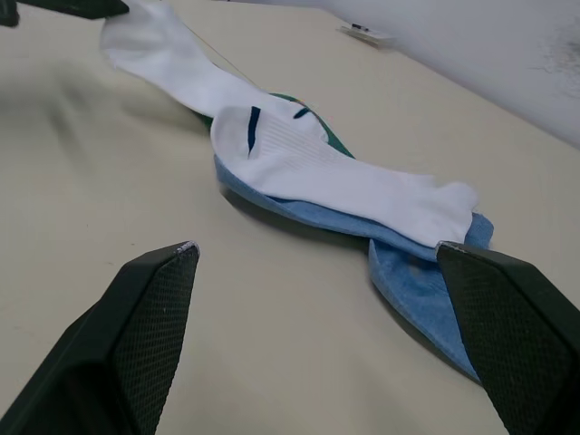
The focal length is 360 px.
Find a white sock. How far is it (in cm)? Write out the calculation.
Location: (288, 165)
Edge pixels: (211, 133), (468, 227)
Size in the image = sqrt((468 - 211)**2 + (227 - 133)**2) = 274 px
Real size ~ 21.1 cm
Depth = focal length * real size / size in the image = 360 * 21.1 / 274 = 27.7 cm
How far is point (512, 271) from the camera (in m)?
0.07
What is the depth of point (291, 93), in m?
0.43
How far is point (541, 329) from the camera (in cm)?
6.2
